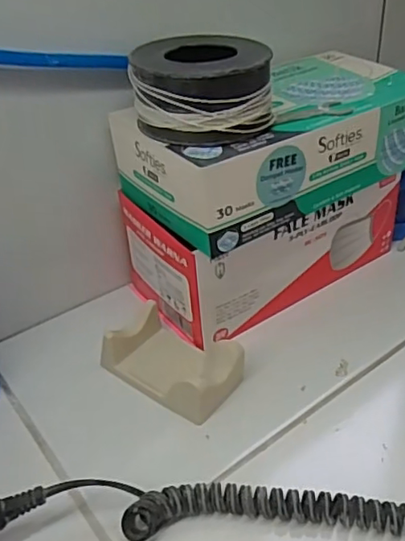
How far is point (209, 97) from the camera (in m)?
0.32
